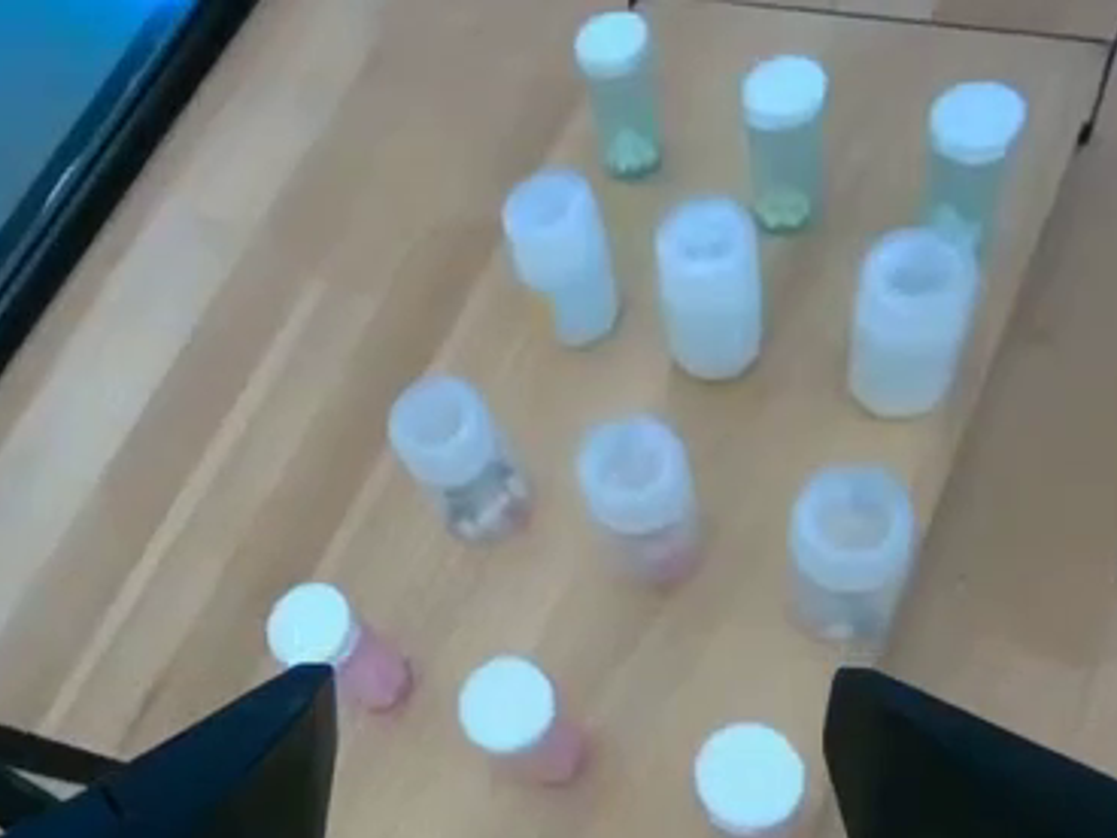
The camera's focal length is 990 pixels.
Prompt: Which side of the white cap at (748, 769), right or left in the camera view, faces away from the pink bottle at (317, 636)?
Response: Right

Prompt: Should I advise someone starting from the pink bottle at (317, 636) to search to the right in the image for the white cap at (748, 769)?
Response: Yes

